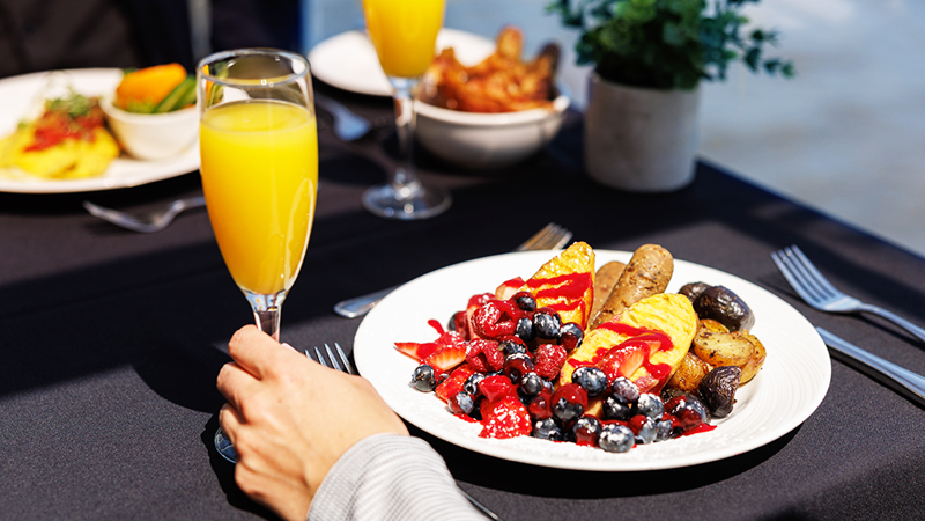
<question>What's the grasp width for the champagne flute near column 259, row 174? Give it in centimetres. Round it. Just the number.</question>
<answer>6</answer>
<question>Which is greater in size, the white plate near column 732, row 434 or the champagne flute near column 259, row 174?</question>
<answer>white plate</answer>
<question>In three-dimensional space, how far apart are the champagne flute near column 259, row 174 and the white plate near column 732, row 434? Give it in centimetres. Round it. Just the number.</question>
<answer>28</answer>
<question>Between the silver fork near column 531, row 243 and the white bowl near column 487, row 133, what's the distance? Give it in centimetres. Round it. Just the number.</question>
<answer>14</answer>
